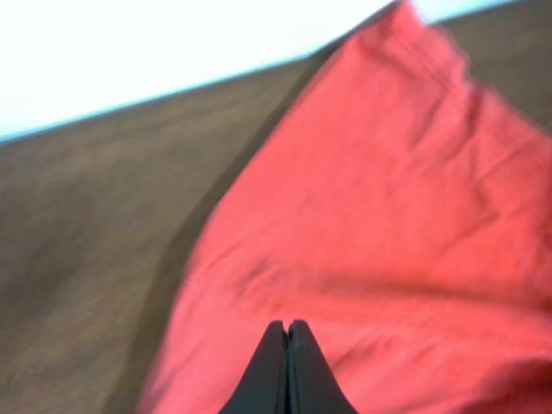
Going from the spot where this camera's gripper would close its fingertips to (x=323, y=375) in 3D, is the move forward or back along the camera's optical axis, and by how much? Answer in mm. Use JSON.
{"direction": "back", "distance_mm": 30}

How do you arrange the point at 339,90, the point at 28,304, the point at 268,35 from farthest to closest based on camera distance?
the point at 339,90 > the point at 268,35 > the point at 28,304

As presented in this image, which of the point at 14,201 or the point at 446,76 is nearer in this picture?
the point at 14,201

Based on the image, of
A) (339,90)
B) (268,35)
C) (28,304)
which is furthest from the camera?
(339,90)

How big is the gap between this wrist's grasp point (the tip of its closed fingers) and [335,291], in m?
0.088

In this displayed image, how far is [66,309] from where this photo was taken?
6.52 inches

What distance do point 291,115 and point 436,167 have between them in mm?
85

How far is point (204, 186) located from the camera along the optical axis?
18.7cm

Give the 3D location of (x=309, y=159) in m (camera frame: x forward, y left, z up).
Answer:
(0.195, -0.018, 0.025)

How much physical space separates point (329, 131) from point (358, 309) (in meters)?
0.094

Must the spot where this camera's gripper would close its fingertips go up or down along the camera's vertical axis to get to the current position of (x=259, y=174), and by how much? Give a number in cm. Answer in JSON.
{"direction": "up", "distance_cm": 5.0}

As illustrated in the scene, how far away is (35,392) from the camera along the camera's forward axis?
0.514 feet

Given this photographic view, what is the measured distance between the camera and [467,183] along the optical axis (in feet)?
0.665

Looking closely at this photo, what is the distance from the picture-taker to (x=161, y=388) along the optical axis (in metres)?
0.159

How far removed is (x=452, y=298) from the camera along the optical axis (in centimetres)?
18.6

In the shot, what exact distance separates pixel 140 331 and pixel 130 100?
0.113 metres

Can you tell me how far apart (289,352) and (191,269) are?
106 mm

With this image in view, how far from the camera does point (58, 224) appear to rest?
174 mm

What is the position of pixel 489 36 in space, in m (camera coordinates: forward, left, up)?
(0.237, -0.140, 0.112)

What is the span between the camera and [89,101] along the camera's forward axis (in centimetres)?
18.2

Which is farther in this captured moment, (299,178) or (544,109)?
(544,109)

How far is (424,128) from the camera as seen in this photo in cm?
20.9

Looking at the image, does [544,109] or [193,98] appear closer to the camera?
[193,98]

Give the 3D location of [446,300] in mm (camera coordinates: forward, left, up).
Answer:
(186, -87, -48)

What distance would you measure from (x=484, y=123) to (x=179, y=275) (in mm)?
190

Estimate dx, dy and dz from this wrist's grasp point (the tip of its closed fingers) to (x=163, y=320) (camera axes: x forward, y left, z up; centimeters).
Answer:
(7.4, 5.3, -1.7)

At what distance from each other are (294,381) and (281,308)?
0.363ft
